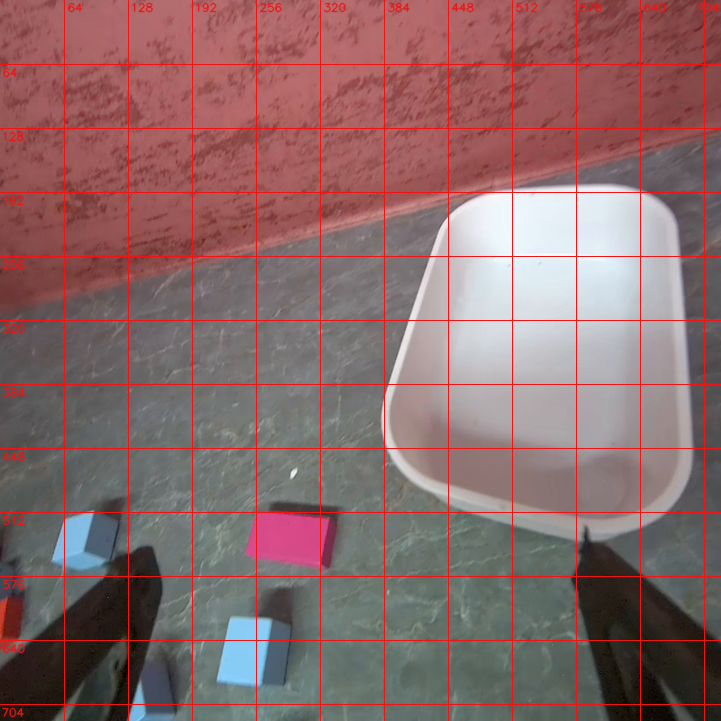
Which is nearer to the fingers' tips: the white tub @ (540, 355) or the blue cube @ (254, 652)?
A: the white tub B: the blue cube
B
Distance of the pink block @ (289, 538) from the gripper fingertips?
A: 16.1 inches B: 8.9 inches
B
